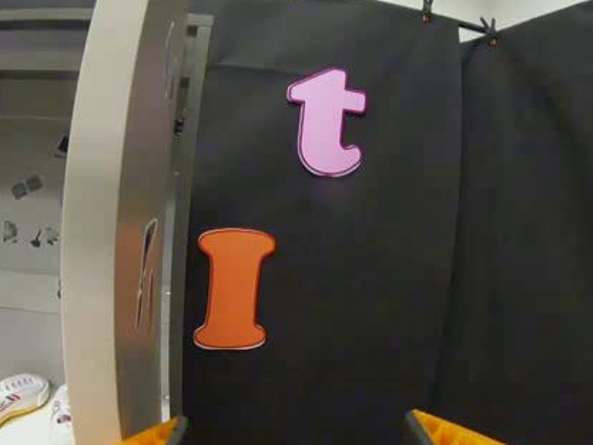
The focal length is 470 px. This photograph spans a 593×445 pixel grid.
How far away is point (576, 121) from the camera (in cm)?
81.0

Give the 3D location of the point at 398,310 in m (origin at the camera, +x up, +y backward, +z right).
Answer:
(-0.223, -1.006, 0.227)

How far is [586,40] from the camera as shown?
0.777m

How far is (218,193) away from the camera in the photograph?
2.970 feet

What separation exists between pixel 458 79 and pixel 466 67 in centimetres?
7.4

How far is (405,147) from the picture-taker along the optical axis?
1001 millimetres

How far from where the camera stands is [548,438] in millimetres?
764

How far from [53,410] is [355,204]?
28.58 inches

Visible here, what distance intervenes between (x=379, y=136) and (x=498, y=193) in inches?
12.26

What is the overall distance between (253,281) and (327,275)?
0.157 m

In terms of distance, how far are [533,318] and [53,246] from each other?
93.0 centimetres

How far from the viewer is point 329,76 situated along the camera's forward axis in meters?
0.952

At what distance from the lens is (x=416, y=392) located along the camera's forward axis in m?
1.027

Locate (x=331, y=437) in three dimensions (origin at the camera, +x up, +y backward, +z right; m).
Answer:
(-0.572, -0.980, 0.081)

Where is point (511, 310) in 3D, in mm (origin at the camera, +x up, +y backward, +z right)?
(-217, -926, 466)

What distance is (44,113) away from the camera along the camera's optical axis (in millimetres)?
677

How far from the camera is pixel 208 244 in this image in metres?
0.900

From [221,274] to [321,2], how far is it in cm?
71.9
